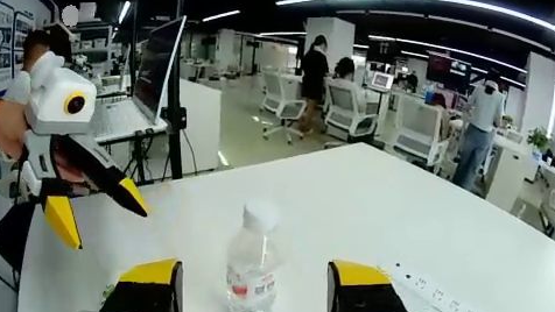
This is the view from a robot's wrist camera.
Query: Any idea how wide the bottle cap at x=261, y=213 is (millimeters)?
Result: 31 millimeters
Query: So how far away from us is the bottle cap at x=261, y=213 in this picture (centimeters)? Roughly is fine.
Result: 21 centimeters
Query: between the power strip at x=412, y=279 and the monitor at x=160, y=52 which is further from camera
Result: the monitor
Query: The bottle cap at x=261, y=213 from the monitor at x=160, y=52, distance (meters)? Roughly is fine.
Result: 0.51 meters
